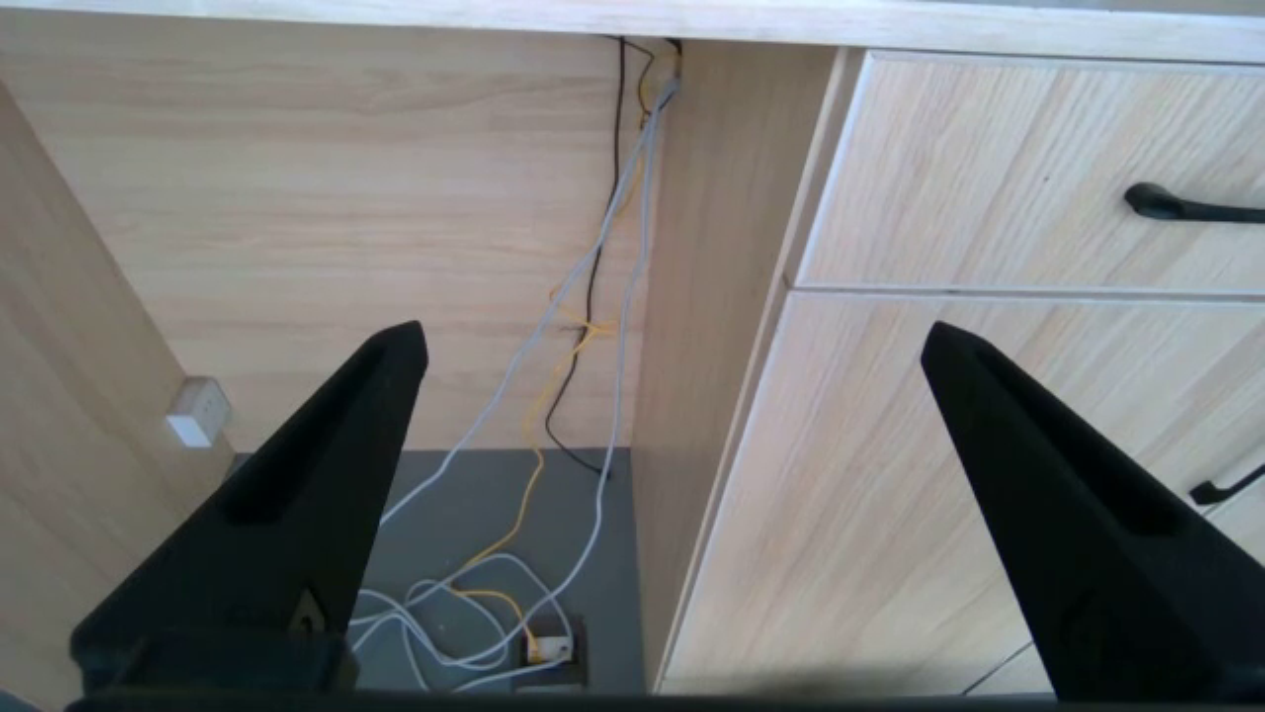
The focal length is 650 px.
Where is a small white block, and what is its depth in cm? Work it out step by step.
Location: (200, 408)
Edge pixels: (183, 441), (216, 383)
Size in pixels = √((216 - 183)² + (441 - 383)²) = 67 px
Actual size ≈ 10.8 cm
Distance = focal length × actual size / size in pixels = 650 × 10.8 / 67 = 104.8 cm
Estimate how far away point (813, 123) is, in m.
0.324
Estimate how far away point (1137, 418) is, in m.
0.470
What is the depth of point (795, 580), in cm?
63.9
